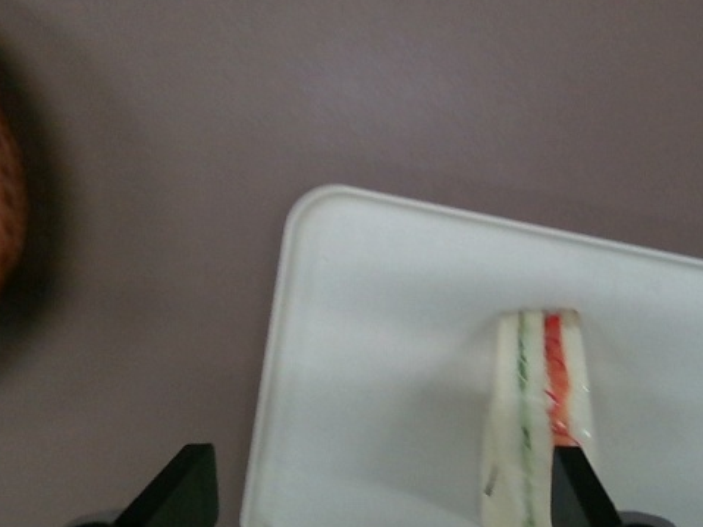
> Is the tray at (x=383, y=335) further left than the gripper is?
Yes
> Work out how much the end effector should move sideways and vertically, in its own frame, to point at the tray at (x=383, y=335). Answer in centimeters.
Go 2 cm left and 2 cm down.
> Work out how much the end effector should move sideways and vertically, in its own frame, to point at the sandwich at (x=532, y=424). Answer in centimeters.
It's 7 cm right and 6 cm down.
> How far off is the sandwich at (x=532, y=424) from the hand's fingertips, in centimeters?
About 17 cm straight-line.
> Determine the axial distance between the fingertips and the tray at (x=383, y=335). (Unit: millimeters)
Around 201 mm forward.
